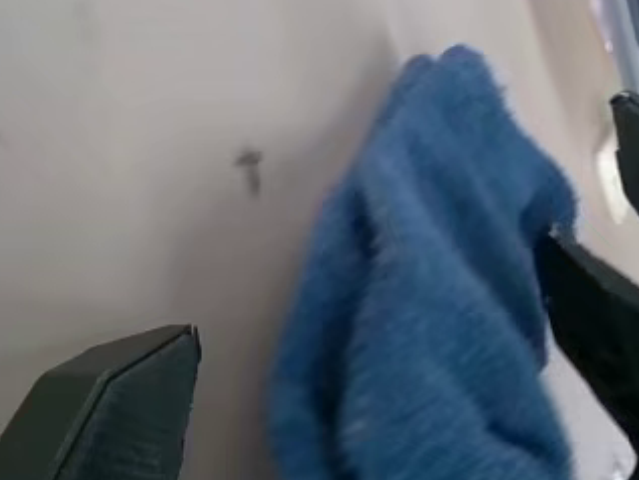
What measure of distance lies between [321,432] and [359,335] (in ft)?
0.046

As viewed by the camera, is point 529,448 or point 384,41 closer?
point 529,448

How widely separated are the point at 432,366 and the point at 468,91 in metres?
0.090

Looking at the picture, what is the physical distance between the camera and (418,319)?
0.364 ft

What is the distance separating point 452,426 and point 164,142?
0.182ft

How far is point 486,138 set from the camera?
0.587 feet

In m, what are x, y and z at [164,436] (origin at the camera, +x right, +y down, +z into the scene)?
(-0.017, 0.022, 0.088)

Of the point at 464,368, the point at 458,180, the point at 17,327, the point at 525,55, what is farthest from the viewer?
the point at 525,55

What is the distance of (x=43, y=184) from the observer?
0.308ft

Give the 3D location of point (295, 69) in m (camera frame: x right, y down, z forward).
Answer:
(-0.004, -0.031, 0.147)

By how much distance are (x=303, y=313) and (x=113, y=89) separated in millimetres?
39

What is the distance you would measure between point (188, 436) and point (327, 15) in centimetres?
9.8

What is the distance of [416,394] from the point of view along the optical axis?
10.4 cm

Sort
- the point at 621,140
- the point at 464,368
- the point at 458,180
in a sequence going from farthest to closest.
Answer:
the point at 621,140 → the point at 458,180 → the point at 464,368

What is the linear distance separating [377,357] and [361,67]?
0.280ft

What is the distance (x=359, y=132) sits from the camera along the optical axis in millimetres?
165

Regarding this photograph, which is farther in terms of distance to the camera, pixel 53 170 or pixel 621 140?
pixel 621 140

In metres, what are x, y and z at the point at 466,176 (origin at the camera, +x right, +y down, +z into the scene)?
(0.031, -0.013, 0.164)

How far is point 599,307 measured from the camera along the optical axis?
0.180 m

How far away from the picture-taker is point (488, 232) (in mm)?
162

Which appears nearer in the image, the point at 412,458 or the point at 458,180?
the point at 412,458

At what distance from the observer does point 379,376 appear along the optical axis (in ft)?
0.340

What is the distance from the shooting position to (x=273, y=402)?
4.03 inches
